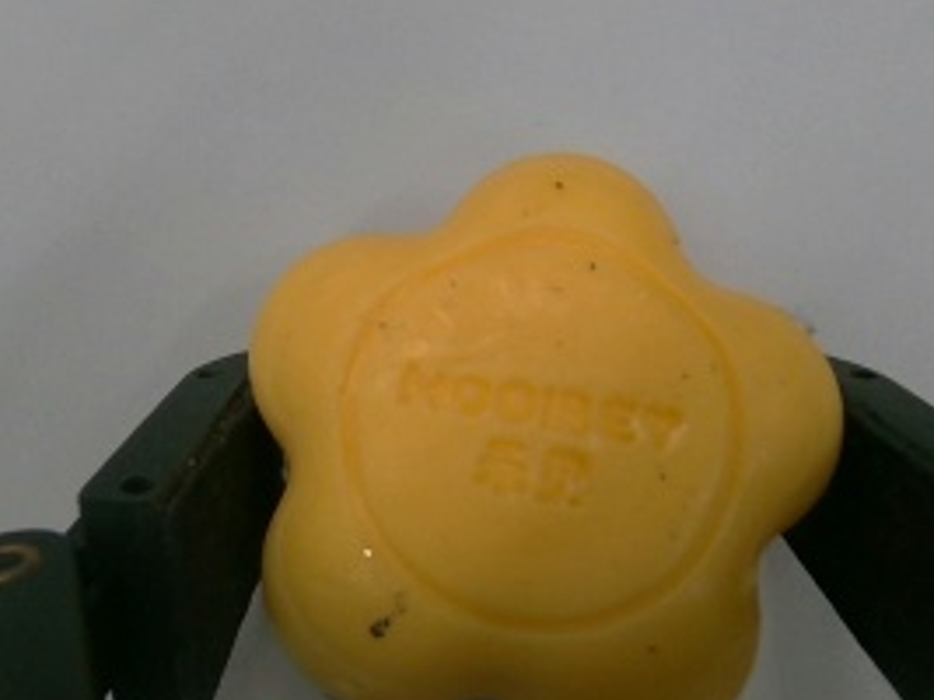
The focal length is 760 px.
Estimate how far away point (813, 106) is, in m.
0.119
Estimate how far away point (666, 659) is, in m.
0.070
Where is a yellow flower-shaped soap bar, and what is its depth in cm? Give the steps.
Location: (554, 414)
Edges: (254, 384), (805, 504)
Span in pixels = √((805 - 254)² + (504 - 384)²) = 564 px
True span ≈ 5.1 cm
Distance = focal length · true span / span in pixels = 760 · 5.1 / 564 = 6.9 cm
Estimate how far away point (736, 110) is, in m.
0.119
